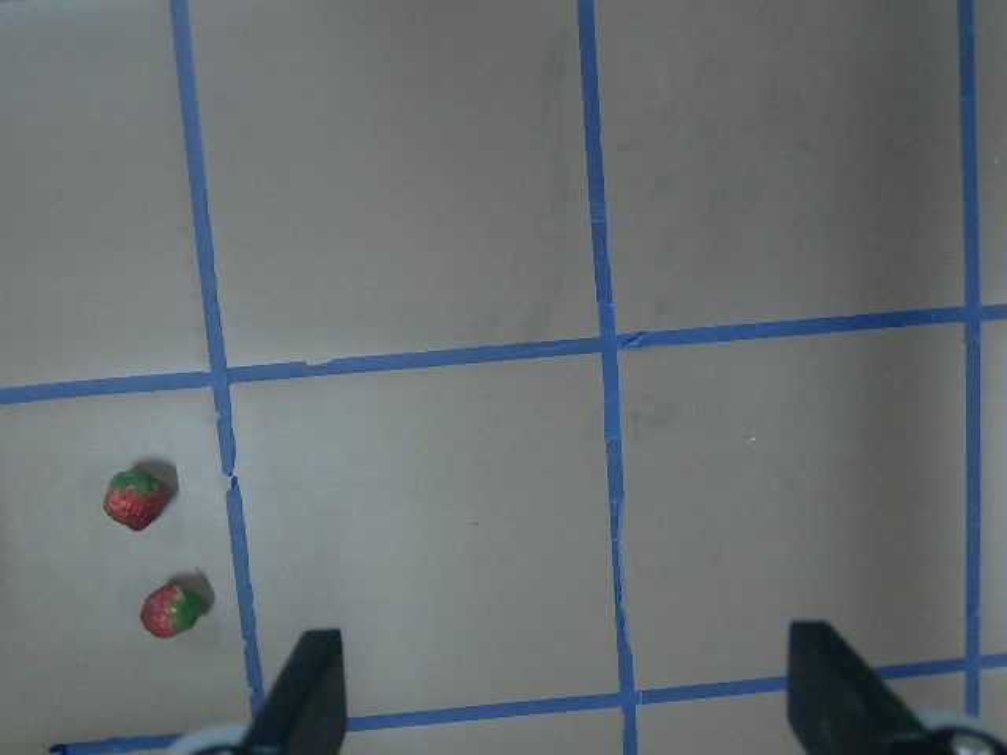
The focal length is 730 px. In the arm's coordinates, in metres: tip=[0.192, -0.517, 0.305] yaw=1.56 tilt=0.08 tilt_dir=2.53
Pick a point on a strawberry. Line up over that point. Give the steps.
Strawberry: at (137, 496)
Spot straight below the gripper: (510, 451)
Gap right in the image ≈ -0.223 m
Gap up in the image ≈ -0.017 m
Image right, in the arm's axes = (cos(yaw), sin(yaw)) = (cos(1.56), sin(1.56)) = (0.011, 1.000)
Image up, in the arm's axes = (-sin(yaw), cos(yaw)) = (-1.000, 0.011)
Move = gap right × image right + gap up × image up = -0.223 × (0.011, 1.000) + (-0.017) × (-1.000, 0.011) = (0.015, -0.223) m
Goal = tip + move = (0.192, -0.517) + (0.015, -0.223) = (0.207, -0.740) m
Distance to move = √(0.015² + (-0.223)²) = 0.224 m
Already lined up (within 0.02 m)? 0.224 ≥ 0.02, so no
